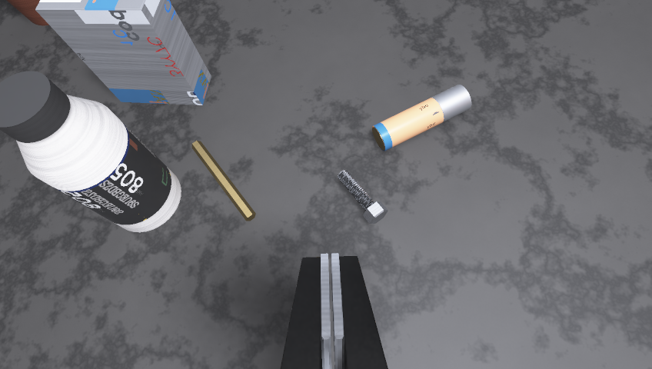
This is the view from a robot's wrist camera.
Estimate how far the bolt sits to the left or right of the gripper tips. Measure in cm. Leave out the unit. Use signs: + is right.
+2.4
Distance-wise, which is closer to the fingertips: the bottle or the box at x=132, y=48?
bottle
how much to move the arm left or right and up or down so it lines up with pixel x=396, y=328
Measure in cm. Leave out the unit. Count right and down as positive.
(+3.9, +10.7)
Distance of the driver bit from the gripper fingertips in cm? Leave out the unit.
17.9
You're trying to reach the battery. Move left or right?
right
